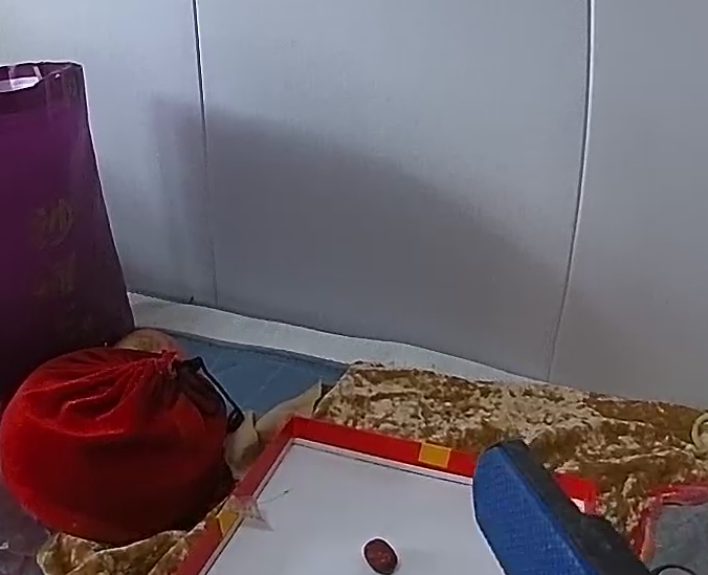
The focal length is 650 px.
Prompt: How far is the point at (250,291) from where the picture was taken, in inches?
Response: It's 28.4 in away.

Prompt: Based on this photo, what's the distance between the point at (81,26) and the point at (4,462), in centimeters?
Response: I'd say 50.4 cm.

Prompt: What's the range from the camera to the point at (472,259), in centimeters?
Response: 61.8 cm from the camera.

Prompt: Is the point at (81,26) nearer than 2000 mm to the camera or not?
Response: yes

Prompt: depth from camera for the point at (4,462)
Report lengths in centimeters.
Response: It's roughly 40.2 cm from the lens.

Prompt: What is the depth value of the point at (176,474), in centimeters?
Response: I'd estimate 41.6 cm.

